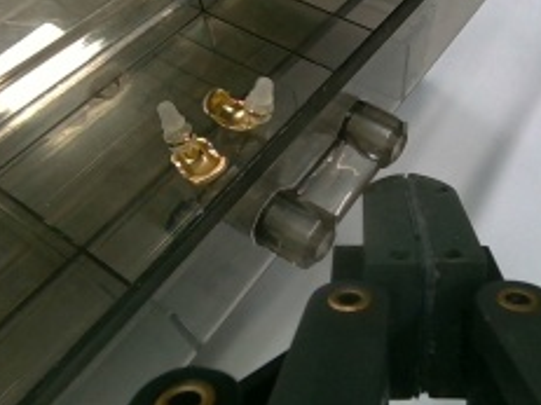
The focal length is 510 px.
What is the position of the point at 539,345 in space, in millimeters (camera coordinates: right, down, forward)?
(32, 17, 57)

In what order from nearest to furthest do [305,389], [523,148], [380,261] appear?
[305,389] → [380,261] → [523,148]

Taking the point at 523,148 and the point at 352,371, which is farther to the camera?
the point at 523,148

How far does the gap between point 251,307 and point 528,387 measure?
0.128 m

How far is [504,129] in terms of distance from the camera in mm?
199

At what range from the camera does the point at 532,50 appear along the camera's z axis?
220 mm

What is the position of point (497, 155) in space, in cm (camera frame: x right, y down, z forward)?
(9.1, -1.9, 19.2)

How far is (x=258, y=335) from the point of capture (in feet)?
0.554

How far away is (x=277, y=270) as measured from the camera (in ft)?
0.589

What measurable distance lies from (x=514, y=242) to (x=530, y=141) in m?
0.049

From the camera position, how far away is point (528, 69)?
0.214 metres

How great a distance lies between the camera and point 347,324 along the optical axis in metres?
0.066

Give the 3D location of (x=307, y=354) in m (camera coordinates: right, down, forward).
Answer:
(0.005, 0.018, 0.061)

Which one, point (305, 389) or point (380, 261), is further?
point (380, 261)

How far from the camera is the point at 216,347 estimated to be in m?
0.169

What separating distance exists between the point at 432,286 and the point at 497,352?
0.053 ft

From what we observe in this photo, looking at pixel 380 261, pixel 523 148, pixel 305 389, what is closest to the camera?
pixel 305 389

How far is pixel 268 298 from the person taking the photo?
17.5cm

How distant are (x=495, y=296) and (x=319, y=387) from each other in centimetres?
3.0

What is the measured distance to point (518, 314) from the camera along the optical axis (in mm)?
64
